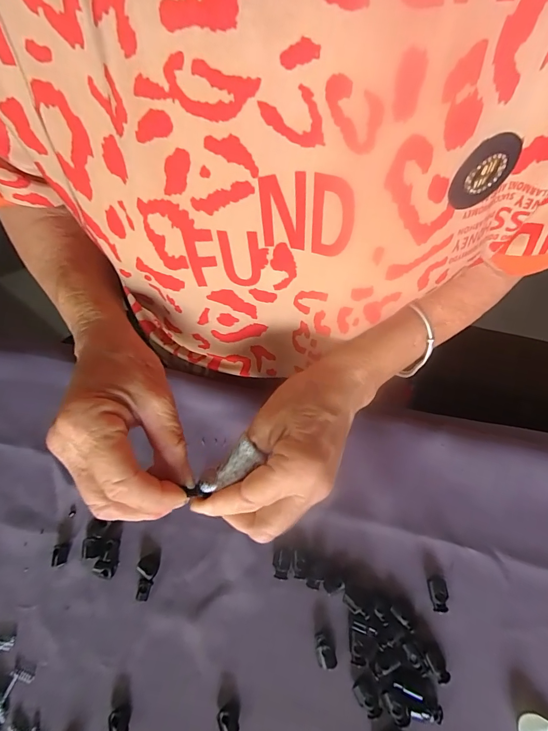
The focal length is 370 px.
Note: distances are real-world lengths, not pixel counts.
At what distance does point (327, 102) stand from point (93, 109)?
104 mm

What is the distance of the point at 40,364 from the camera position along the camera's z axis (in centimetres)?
33.8

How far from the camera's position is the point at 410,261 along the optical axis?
0.200m

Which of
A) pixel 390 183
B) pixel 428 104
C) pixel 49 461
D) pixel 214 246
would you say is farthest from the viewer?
pixel 49 461

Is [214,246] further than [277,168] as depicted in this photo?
Yes

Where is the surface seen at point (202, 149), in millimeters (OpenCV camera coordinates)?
(-32, -96, 166)

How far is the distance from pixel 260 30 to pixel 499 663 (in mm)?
375

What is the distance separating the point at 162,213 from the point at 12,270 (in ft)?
3.515

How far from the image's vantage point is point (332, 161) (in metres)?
0.167

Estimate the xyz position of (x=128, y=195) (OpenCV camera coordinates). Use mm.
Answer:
(-74, -87, 191)

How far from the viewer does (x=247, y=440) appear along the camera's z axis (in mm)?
231

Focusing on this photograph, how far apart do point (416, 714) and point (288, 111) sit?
13.64 inches

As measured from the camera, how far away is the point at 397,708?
0.240m

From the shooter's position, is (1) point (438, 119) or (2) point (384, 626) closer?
(1) point (438, 119)

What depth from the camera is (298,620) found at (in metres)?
0.262

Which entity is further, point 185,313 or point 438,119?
point 185,313

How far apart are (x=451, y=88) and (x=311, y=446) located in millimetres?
173

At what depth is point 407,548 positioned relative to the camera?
0.918 feet

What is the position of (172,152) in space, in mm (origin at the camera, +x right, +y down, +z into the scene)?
(-46, -96, 169)

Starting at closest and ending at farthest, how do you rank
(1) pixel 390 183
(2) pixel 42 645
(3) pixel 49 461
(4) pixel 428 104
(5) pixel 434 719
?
(4) pixel 428 104 → (1) pixel 390 183 → (5) pixel 434 719 → (2) pixel 42 645 → (3) pixel 49 461

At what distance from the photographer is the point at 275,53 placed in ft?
0.435

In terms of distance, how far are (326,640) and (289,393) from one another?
0.174m

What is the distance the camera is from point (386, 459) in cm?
30.1
